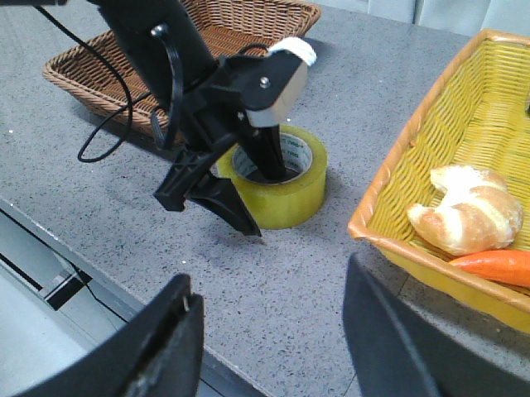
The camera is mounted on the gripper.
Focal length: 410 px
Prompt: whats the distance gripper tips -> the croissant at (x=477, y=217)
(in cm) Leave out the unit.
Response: 26.9

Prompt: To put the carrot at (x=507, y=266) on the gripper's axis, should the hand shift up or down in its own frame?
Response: down

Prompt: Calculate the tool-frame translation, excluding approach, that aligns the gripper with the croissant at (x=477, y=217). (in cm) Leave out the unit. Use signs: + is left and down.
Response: (-16.6, 6.5)

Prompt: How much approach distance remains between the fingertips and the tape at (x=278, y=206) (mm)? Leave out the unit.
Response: 253

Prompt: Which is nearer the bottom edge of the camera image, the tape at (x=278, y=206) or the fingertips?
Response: The fingertips

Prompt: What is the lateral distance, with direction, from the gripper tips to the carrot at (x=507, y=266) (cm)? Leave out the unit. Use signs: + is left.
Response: -18.2

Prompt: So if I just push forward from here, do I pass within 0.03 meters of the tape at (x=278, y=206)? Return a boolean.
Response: False

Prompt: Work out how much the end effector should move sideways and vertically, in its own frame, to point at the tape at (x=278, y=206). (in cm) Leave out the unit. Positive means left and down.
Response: (-1.0, 7.8)

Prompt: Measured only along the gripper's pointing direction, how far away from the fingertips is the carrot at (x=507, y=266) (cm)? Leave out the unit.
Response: 17.6

